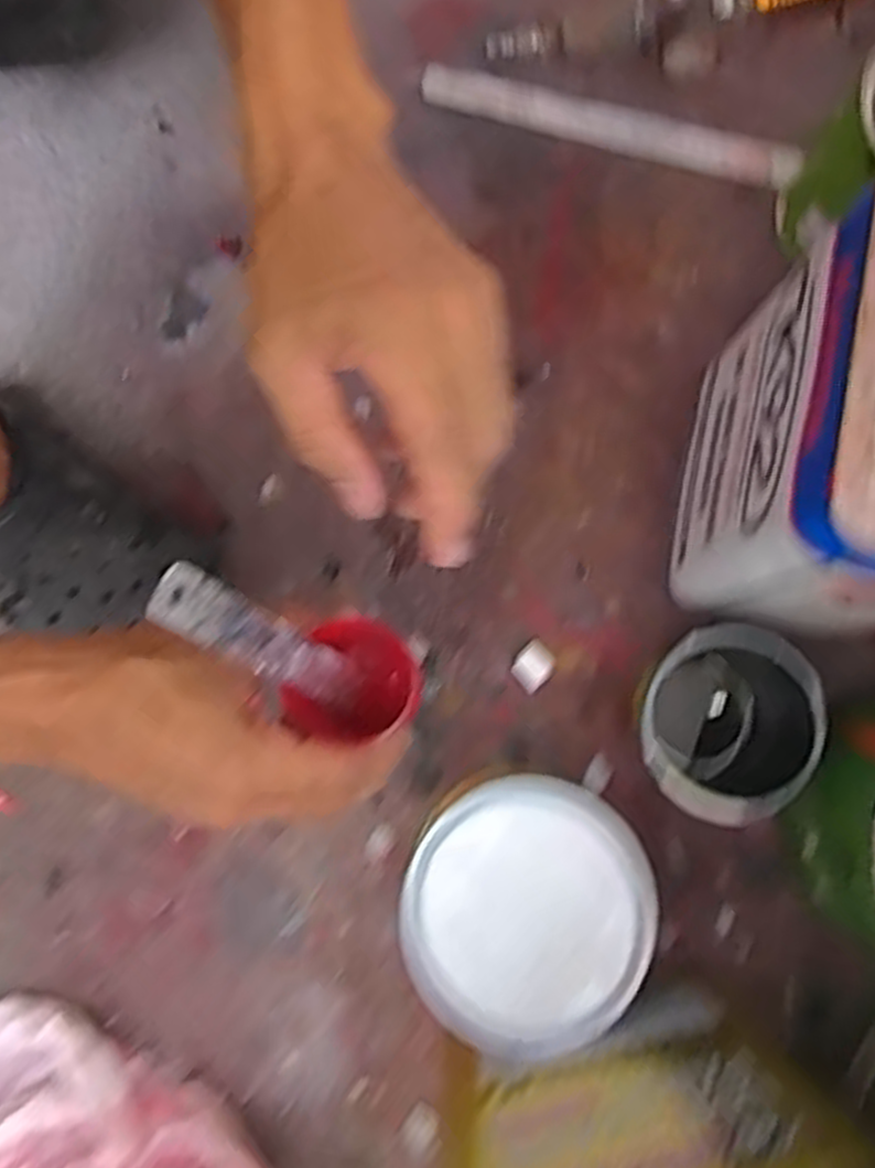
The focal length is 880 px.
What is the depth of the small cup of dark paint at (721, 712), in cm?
50.2
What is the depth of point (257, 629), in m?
0.35
